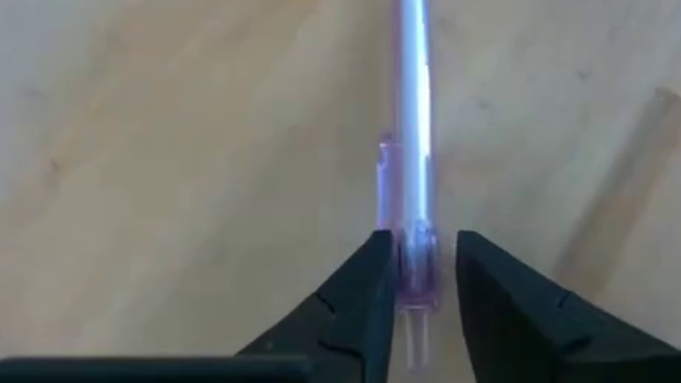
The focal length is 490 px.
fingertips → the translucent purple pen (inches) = 0.8
